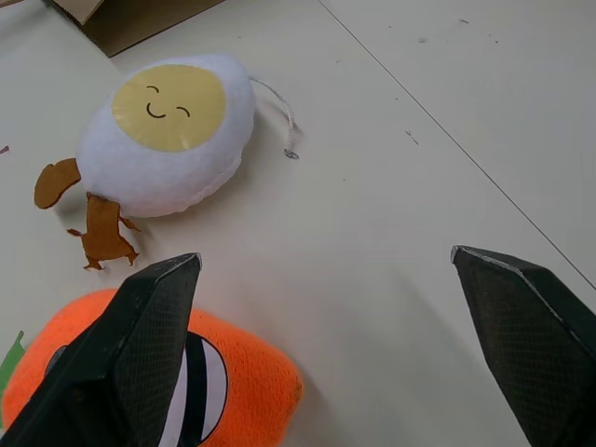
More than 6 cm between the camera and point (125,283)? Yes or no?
yes

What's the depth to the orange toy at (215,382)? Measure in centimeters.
12.7 cm

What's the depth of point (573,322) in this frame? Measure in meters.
0.062 m

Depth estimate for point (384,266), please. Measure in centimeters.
19.7 cm

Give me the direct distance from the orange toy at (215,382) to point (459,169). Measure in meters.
0.195 m

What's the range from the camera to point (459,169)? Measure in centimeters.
23.6 cm

